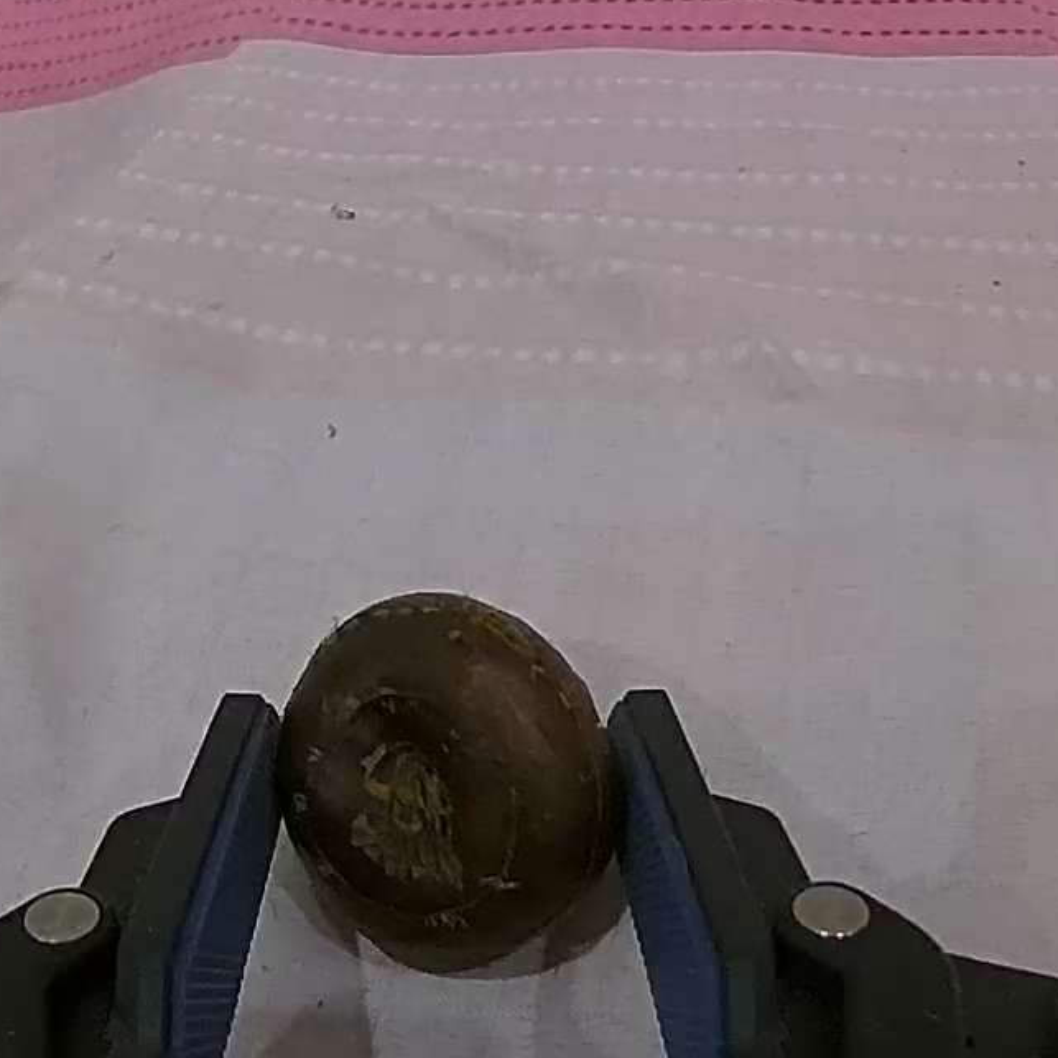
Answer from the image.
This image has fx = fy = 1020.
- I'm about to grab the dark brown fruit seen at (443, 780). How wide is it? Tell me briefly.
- Width-wise, the dark brown fruit seen at (443, 780) comes in at 3.6 cm.
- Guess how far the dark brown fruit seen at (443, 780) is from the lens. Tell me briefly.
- In camera coordinates, the dark brown fruit seen at (443, 780) has a depth of 10.1 cm.
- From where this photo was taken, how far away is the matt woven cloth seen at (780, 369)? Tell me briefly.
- The matt woven cloth seen at (780, 369) lies at roughly 15.9 cm from the camera.
